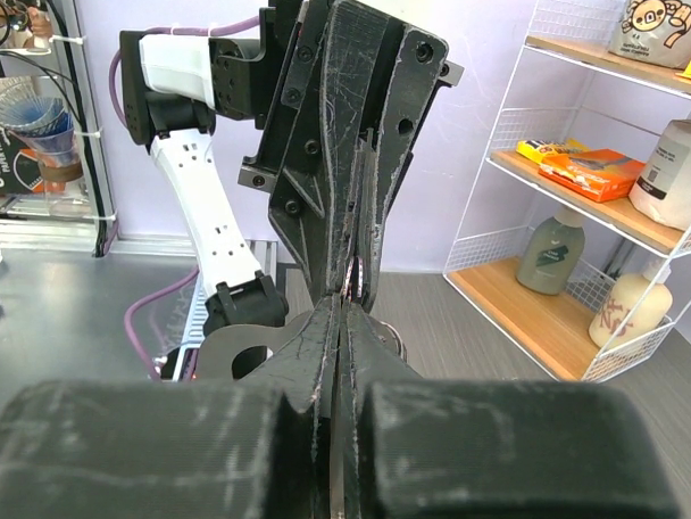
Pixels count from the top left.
Operator: Tell me how far into the scene pixel (667,32) sits, measured from the camera. Use a full sentence.
Robot: The depth of pixel (667,32) is 52.2 cm.
Operator: What is the depth value of pixel (518,91)? Use a full sentence.
Robot: From where the picture was taken, pixel (518,91) is about 70.5 cm away.
Operator: Tell me the distance from the viewpoint to pixel (518,297). Use a full sentence.
Robot: Along the camera's viewing axis, pixel (518,297) is 78.7 cm out.
Operator: Depth of pixel (690,148) from the viewer? Use a full sentence.
Robot: From the lens, pixel (690,148) is about 50.3 cm away.
Operator: Is the gap between the camera and pixel (499,352) smaller than 110 cm?
Robot: Yes
Operator: Find the distance between pixel (184,169) and the camera. Use a full sentence.
Robot: Pixel (184,169) sits 50.3 cm from the camera.
Operator: From where this photo was taken, how far away is pixel (669,258)? Use a full sentence.
Robot: The distance from the camera to pixel (669,258) is 49.4 cm.
